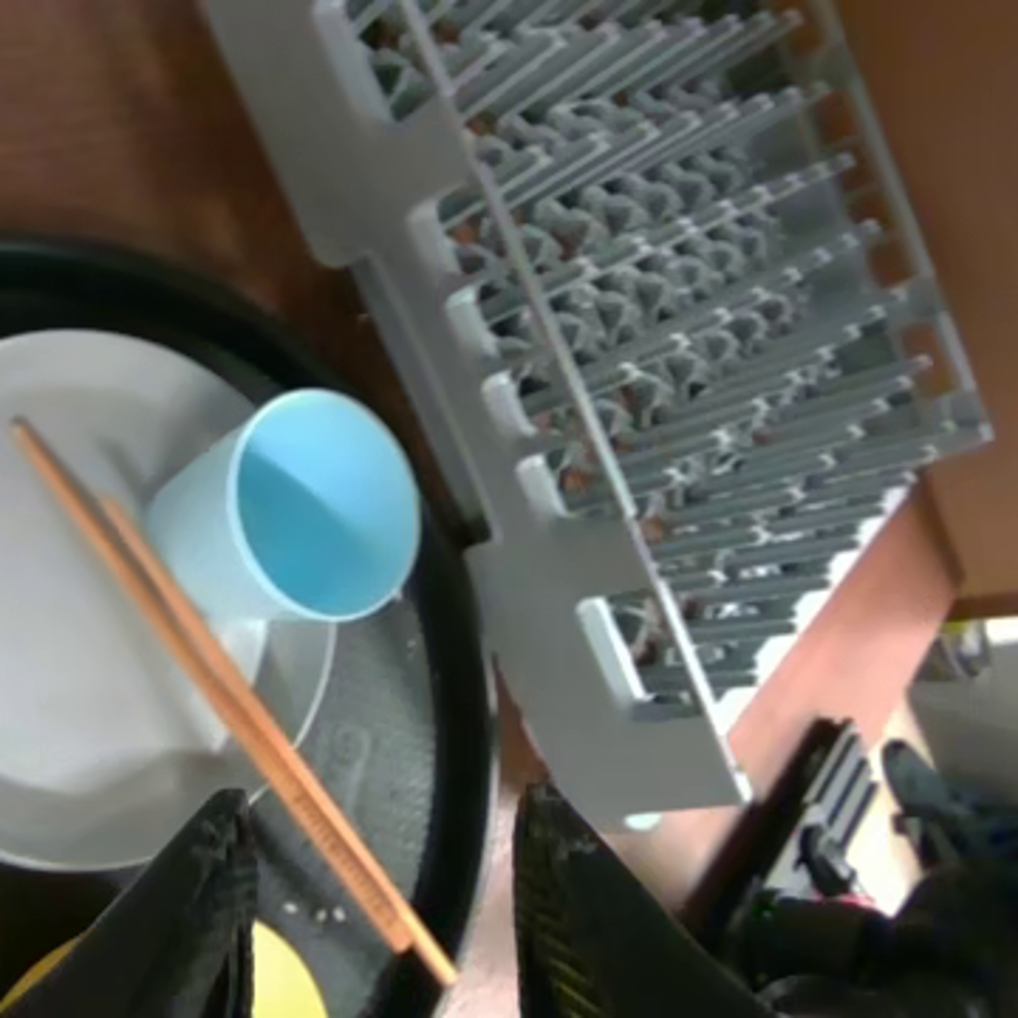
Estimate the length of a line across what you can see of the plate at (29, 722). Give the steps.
Actual size ~ 17.8 cm
Edge pixels: (27, 335), (39, 866)
Size in the image = sqrt((39 - 27)**2 + (866 - 335)**2) = 531 px
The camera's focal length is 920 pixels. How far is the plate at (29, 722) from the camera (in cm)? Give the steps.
Depth = focal length * actual size / size in the image = 920 * 17.8 / 531 = 30.8 cm
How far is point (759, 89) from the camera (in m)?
0.684
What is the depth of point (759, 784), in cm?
59.3
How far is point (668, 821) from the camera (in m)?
0.527
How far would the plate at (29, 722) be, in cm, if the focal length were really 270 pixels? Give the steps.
Depth = focal length * actual size / size in the image = 270 * 17.8 / 531 = 9.1 cm
